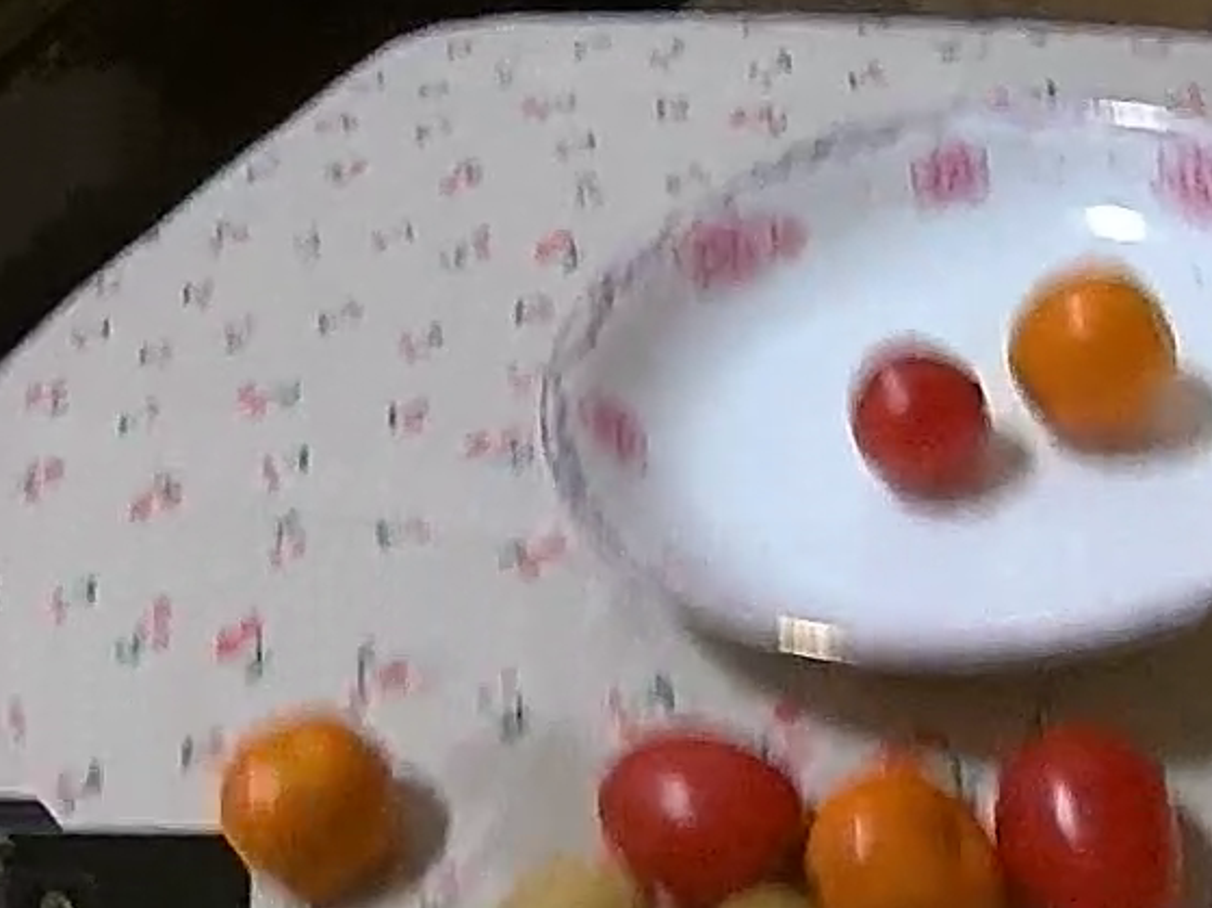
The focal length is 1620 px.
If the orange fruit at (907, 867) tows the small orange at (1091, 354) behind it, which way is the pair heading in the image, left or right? left
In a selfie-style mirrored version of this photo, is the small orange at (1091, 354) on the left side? yes
